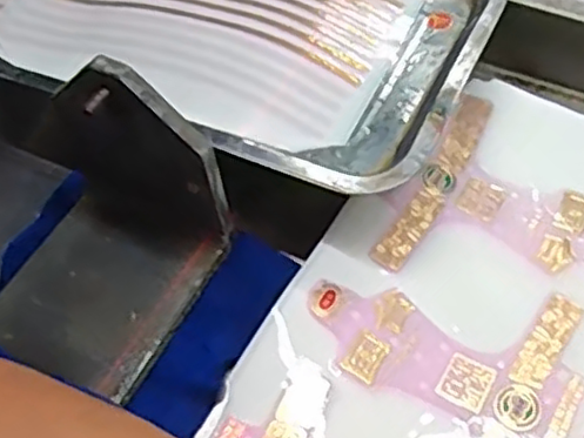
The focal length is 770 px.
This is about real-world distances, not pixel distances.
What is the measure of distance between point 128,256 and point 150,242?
0.015m

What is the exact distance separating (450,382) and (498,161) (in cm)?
14.5

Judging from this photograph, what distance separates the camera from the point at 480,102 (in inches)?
19.39

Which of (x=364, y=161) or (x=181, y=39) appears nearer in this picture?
(x=364, y=161)

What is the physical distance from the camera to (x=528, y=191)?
451mm

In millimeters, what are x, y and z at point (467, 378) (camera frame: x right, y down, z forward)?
(91, 82, 396)

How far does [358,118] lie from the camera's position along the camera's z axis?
1.466ft

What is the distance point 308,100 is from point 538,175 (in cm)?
14.6

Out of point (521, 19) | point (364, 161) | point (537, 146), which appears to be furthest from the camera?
point (521, 19)

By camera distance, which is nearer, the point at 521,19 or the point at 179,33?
the point at 179,33

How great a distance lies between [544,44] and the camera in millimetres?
588

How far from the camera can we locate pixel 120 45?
495 mm

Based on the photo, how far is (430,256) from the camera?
1.427 feet

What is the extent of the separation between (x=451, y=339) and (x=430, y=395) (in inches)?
1.30

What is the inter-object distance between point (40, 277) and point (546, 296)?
287 millimetres

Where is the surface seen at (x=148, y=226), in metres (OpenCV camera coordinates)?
(-0.084, 0.004, 0.459)

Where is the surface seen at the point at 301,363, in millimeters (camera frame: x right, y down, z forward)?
(5, 72, 390)

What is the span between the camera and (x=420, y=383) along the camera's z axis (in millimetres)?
396

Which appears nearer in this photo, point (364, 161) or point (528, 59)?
point (364, 161)

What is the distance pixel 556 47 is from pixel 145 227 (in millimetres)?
347

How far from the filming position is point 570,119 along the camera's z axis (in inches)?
19.13

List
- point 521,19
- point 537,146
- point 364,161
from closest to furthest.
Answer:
point 364,161, point 537,146, point 521,19

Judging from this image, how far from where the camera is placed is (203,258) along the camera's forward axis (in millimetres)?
444
